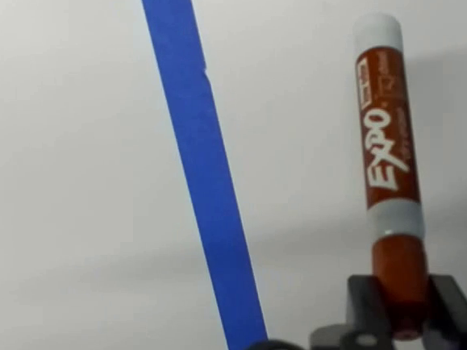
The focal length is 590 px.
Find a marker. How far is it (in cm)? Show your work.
Location: (394, 210)
Edge pixels: (365, 179), (416, 174)
Apparent size = √((416 - 365)² + (179 - 174)²) = 51 px
Real size ≈ 1.6 cm
Depth = focal length · real size / apparent size = 590 · 1.6 / 51 = 18.5 cm
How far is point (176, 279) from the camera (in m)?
0.322
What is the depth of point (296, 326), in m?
0.323
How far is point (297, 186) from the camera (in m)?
0.299
